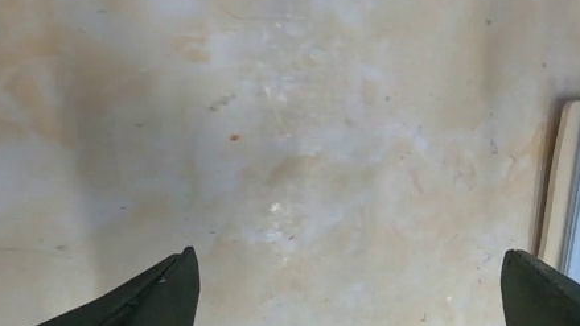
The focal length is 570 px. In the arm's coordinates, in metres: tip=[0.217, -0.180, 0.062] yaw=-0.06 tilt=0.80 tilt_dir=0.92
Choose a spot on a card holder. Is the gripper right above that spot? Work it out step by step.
Card holder: pixel (556, 178)
Where the gripper would land: (274, 219)
Gap right in the picture ≈ 0.127 m
Gap up in the picture ≈ 0.002 m
Picture right, in the arm's axes = (cos(yaw), sin(yaw)) = (cos(-0.06), sin(-0.06)) = (0.998, -0.060)
Picture up, in the arm's axes = (-sin(yaw), cos(yaw)) = (0.060, 0.998)
Move = gap right × picture right + gap up × picture up = 0.127 × (0.998, -0.060) + 0.002 × (0.060, 0.998) = (0.127, -0.006) m
Goal = tip + move = (0.217, -0.180) + (0.127, -0.006) = (0.344, -0.186) m
Distance to move = √(0.127² + (-0.006)²) = 0.127 m
Lined up (within 0.02 m)? 0.127 ≥ 0.02, so no
